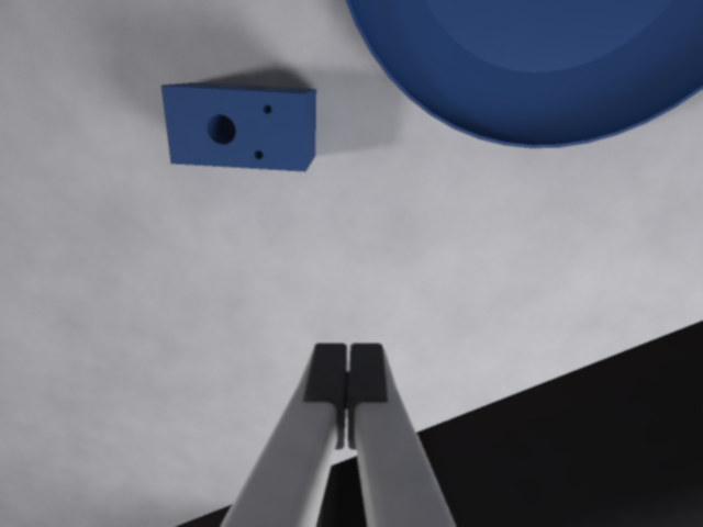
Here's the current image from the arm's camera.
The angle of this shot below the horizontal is 65°.
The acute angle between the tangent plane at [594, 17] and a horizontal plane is 0°.
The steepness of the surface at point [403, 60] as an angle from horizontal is 30°.
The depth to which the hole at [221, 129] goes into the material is 3 cm.
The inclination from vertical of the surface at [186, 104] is 90°.
